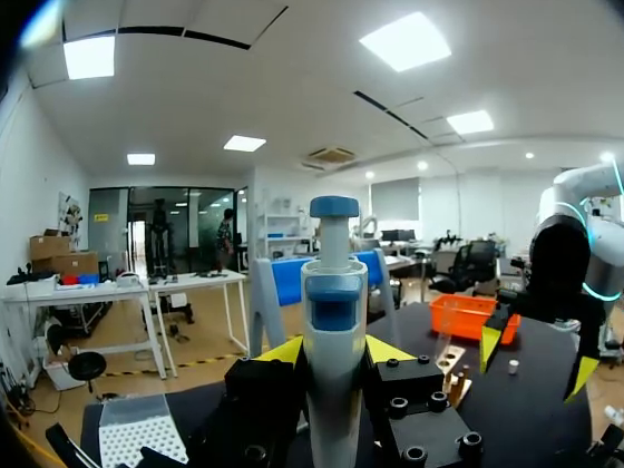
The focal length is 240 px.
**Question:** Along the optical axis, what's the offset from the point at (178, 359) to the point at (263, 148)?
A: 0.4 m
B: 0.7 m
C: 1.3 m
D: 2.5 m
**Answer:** D

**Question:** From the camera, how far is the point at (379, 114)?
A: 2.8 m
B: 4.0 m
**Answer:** A

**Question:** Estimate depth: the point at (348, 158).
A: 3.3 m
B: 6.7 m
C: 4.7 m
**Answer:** C

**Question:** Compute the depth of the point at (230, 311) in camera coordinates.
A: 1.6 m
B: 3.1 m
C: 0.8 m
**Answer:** B

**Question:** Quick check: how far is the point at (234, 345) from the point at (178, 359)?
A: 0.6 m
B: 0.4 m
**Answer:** A

